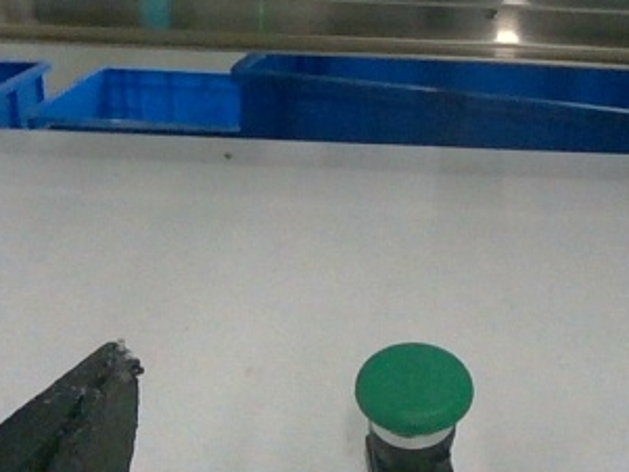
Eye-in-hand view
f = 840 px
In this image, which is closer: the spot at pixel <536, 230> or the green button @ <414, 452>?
The green button @ <414, 452> is closest.
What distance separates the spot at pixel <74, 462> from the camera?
Depth: 3.4 inches.
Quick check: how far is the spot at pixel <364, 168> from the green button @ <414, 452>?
Around 11.4 inches.
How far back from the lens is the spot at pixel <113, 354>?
That's 3.9 inches.
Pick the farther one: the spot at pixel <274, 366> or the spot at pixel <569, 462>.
The spot at pixel <274, 366>.
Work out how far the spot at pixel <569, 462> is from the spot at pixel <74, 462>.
About 11.4 inches apart.
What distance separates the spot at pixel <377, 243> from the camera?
Close to 18.5 inches.
